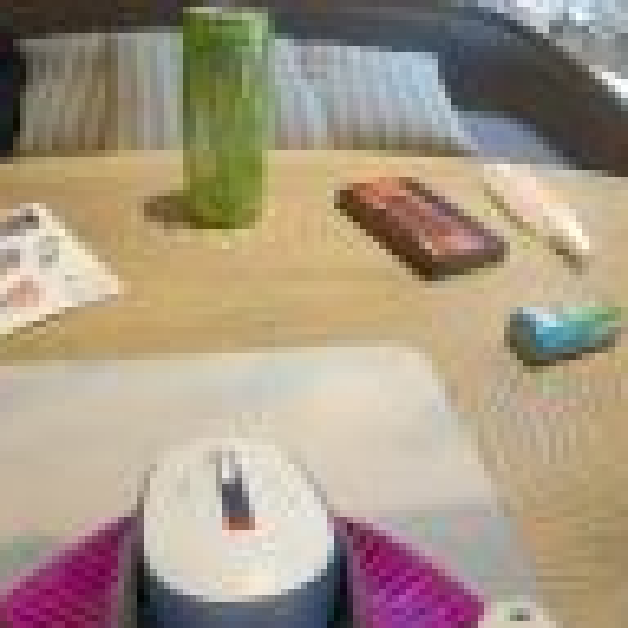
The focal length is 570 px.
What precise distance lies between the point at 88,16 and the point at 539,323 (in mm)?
1377

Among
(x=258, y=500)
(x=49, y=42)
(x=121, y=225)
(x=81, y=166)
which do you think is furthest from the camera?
(x=49, y=42)

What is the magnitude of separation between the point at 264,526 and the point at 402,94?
1.178 meters

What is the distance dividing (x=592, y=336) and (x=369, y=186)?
0.210m

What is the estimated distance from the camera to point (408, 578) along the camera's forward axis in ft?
0.387

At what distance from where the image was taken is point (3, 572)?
17.2 centimetres

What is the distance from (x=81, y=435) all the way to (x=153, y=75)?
40.30 inches

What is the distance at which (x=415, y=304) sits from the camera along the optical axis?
0.344 meters

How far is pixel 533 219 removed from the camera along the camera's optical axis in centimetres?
44.5

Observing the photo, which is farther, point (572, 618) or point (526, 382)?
point (526, 382)

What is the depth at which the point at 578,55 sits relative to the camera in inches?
66.72

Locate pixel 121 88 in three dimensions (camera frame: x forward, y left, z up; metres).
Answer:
(1.055, 0.380, 0.463)

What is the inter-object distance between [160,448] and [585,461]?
201mm

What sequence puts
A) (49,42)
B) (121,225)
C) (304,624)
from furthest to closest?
(49,42) → (121,225) → (304,624)

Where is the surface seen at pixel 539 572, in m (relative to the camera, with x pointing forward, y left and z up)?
(0.201, -0.095, -0.103)

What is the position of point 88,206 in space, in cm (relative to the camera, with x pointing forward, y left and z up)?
(41.1, 17.2, 8.4)

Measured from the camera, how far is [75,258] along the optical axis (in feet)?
1.145

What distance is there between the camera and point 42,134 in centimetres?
100.8

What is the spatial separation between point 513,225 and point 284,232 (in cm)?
19.5

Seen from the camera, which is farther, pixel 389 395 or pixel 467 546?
pixel 389 395

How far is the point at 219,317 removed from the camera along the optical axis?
1.030 feet

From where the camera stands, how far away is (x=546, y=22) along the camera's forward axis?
5.944 ft

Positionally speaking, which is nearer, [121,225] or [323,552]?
[323,552]
